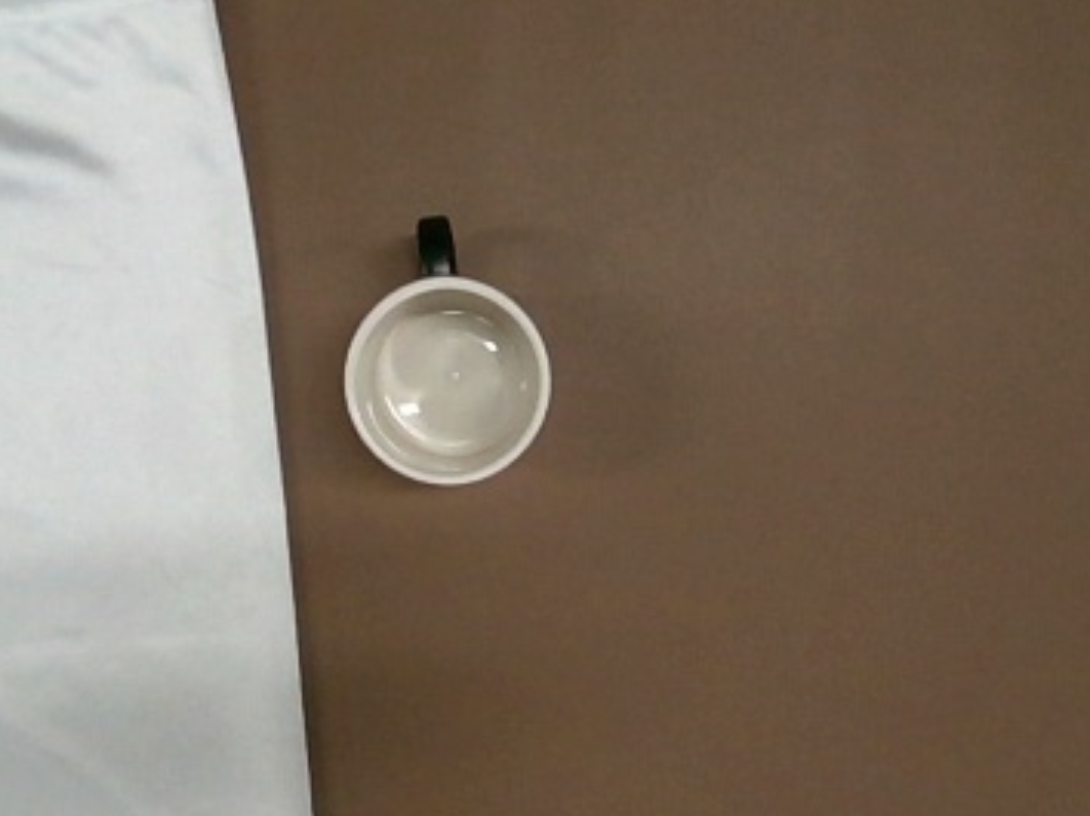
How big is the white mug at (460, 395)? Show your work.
Physical size ≈ 10.4 cm
Edge pixels: (379, 302), (514, 458)
Apparent size = √((514 − 379)² + (458 − 302)²) = 206 px
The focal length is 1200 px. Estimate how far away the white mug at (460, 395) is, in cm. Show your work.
Depth = focal length × physical size ÷ apparent size = 1200 × 10.4 ÷ 206 = 60.6 cm
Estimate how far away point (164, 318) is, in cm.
62.8
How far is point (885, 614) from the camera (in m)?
0.644
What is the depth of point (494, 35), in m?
0.617
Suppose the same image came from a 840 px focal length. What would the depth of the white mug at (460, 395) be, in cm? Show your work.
Depth = focal length × physical size ÷ apparent size = 840 × 10.4 ÷ 206 = 42.4 cm
